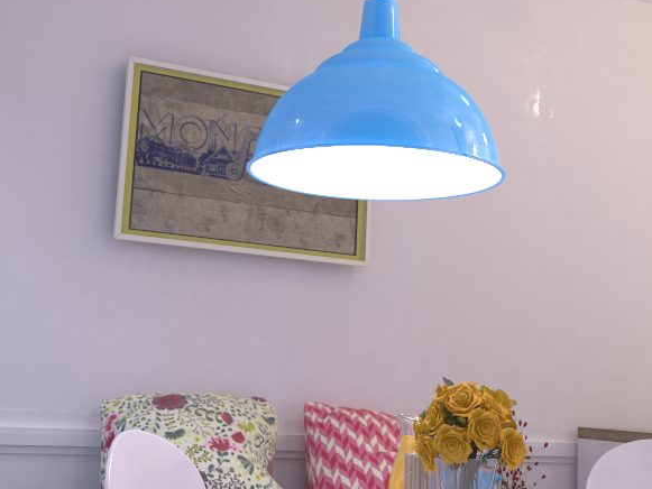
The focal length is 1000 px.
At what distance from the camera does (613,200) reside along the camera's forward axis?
14.4 ft

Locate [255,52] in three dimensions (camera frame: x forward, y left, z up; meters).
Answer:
(3.65, 0.26, 0.71)

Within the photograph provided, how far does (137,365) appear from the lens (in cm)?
331

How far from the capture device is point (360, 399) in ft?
12.1

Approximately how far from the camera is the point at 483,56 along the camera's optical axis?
4.15m

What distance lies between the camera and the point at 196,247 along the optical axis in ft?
11.1

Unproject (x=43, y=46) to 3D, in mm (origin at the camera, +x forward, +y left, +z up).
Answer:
(3272, 944, 661)

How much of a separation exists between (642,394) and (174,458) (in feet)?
9.30

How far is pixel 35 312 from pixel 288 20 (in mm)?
1438

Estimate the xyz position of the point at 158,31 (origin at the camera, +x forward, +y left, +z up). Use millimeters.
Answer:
(3473, 590, 750)

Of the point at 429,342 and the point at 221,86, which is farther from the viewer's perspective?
the point at 429,342

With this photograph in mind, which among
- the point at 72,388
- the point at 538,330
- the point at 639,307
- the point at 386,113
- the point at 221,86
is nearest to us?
the point at 386,113

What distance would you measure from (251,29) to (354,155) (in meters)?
1.37

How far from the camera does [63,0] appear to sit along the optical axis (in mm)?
3320

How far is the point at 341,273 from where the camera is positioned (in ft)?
12.2

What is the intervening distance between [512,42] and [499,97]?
0.26 m

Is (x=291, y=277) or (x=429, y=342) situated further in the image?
(x=429, y=342)

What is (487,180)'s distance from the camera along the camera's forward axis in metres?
2.27

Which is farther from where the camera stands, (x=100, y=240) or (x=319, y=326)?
(x=319, y=326)

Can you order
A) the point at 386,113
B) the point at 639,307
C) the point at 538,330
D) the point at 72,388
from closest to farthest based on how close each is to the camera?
the point at 386,113 < the point at 72,388 < the point at 538,330 < the point at 639,307

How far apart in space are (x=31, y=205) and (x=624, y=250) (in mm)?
2559

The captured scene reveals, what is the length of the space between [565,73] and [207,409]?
2258 millimetres

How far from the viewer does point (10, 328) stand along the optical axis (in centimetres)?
313
